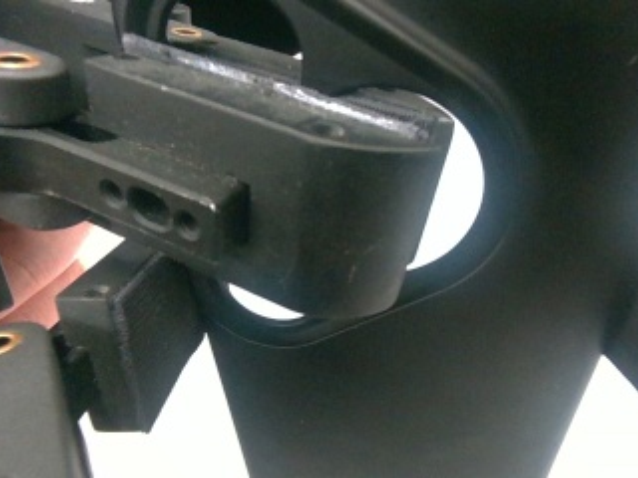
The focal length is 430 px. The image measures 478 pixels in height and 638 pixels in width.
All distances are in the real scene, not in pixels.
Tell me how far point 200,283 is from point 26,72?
0.044m

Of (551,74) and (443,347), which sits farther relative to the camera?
(443,347)

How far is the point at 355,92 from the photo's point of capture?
61 millimetres

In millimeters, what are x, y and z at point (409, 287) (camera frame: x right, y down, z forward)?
(16, 9, 77)

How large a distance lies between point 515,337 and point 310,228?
0.154 feet

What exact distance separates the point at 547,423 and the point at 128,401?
8.1 cm

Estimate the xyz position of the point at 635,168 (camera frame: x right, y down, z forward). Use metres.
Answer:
(0.049, -0.011, 0.062)

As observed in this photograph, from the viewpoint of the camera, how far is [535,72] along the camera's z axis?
58 mm

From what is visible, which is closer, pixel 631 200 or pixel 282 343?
pixel 631 200

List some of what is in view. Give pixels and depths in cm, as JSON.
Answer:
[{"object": "case", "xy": [493, 399], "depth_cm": 8.4}]

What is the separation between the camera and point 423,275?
76mm

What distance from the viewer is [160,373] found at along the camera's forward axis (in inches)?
3.14

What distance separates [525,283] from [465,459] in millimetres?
45

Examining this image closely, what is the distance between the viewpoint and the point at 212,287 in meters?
0.086

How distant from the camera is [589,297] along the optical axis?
7.3cm

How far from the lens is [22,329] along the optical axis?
0.235 ft

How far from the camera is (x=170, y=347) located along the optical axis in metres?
0.083
